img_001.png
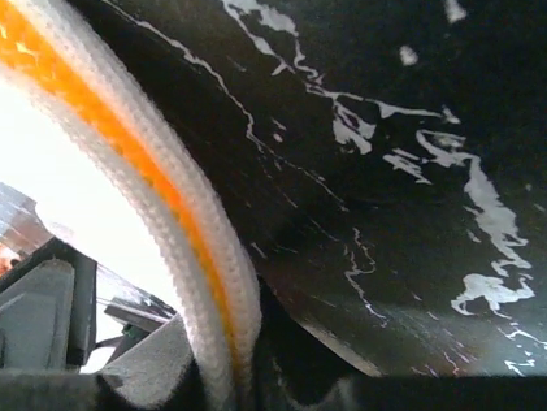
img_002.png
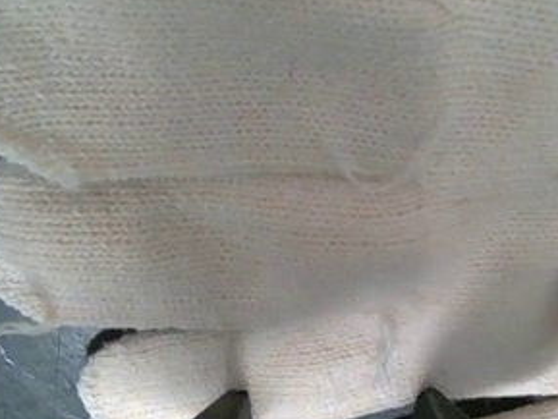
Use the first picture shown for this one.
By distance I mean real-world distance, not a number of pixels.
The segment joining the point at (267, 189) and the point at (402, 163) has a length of 3.6 centimeters.
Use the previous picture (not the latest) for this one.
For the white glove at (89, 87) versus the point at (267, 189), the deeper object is the point at (267, 189).
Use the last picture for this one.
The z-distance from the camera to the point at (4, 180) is 12.0 centimeters.
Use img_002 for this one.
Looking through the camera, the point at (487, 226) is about 11.6 centimeters away.
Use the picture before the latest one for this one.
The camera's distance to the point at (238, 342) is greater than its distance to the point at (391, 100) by 2.5 centimeters.
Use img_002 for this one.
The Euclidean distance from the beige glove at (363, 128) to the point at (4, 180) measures 5.5 centimeters.
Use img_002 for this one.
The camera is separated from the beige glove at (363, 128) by 10.8 centimeters.
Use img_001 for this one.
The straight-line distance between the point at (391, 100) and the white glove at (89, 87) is 4.3 centimeters.
